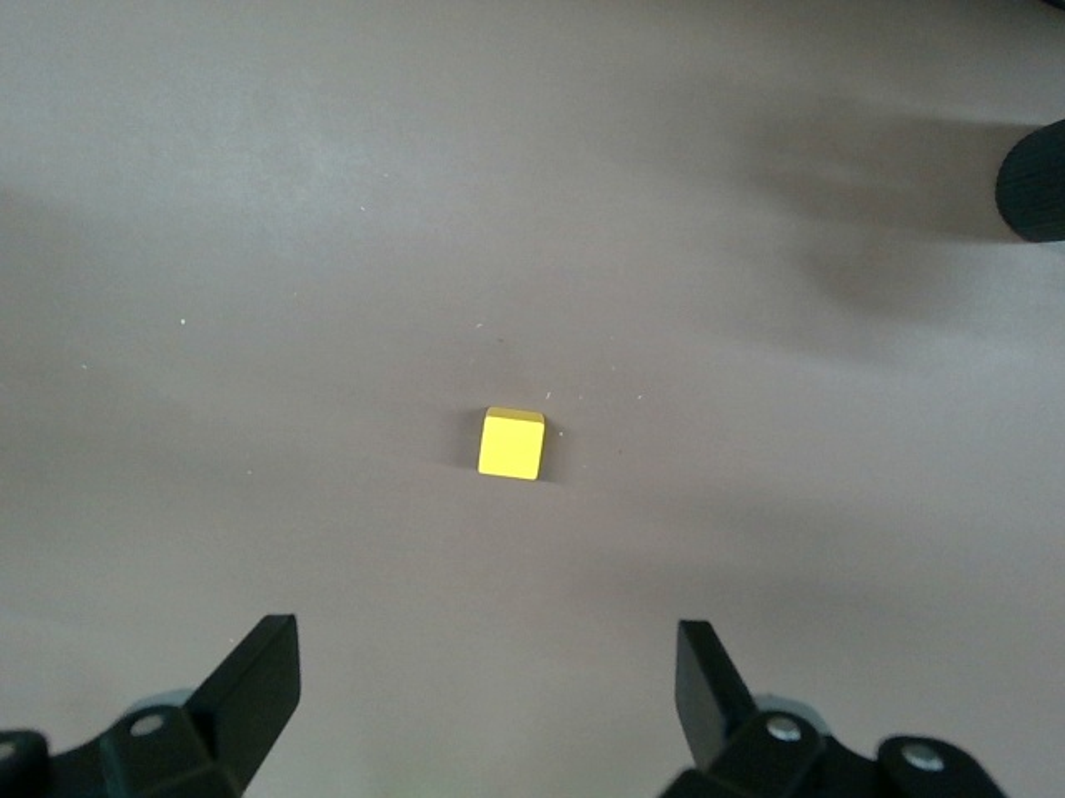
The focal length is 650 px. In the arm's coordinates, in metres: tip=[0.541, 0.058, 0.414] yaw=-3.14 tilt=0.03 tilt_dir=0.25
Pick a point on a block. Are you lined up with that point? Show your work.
Block: pixel (511, 439)
Spot straight below the gripper: (531, 415)
Gap right in the image: about -0.017 m
Gap up in the image: about -0.017 m
Image right, in the arm's axes = (cos(yaw), sin(yaw)) = (cos(-3.14), sin(-3.14)) = (-1.000, -0.002)
Image up, in the arm's axes = (-sin(yaw), cos(yaw)) = (0.002, -1.000)
Move = gap right * image right + gap up * image up = -0.017 * (-1.000, -0.002) + (-0.017) * (0.002, -1.000) = (0.017, 0.017) m
Target = tip + move = (0.541, 0.058) + (0.017, 0.017) = (0.558, 0.075) m
Distance to move = sqrt(0.017^2 + 0.017^2) = 0.024 m
Lined up (within 0.02 m)? 0.024 >= 0.02, so no
